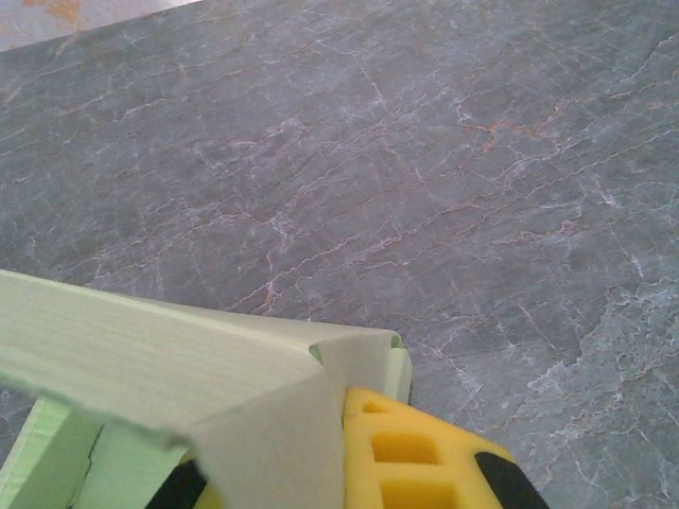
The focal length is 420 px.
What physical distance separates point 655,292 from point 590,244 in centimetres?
3.6

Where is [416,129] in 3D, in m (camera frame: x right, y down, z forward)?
(0.049, -0.081, 0.277)

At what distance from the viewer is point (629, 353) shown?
0.186 m

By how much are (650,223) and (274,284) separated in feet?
0.671

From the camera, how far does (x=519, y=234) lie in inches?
8.88

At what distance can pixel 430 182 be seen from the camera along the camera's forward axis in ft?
0.830

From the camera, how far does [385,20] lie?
34.7 centimetres

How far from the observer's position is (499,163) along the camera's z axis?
25.2 centimetres

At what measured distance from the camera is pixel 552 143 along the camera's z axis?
25.4cm

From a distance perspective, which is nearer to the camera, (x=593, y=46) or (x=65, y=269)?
(x=65, y=269)

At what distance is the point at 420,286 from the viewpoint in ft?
0.719

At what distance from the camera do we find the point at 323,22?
35.9cm

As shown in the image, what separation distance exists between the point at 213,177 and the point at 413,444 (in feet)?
0.818

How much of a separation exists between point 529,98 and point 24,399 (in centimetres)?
35.2

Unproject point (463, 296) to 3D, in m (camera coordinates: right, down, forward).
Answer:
(0.061, 0.023, 0.213)

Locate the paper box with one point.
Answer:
(160, 366)

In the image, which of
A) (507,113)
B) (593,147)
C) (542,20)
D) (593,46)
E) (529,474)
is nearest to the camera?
(529,474)

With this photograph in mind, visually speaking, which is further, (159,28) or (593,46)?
(159,28)
